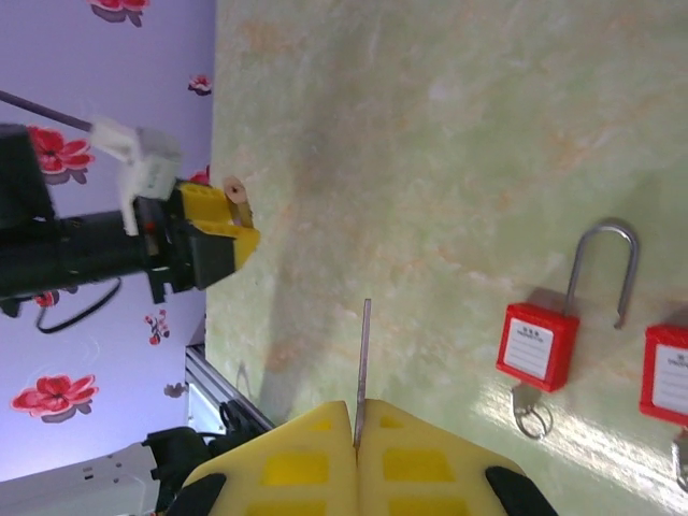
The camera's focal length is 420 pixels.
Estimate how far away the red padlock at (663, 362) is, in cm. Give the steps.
Real size ≈ 4.6 cm
Endpoints: (663, 325), (663, 419)
Apparent size = 419 − 325 = 94 px
Depth = focal length × real size ÷ apparent size = 420 × 4.6 ÷ 94 = 20.6 cm
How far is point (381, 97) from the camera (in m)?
0.380
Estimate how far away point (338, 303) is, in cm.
44.0
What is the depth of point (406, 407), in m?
0.367
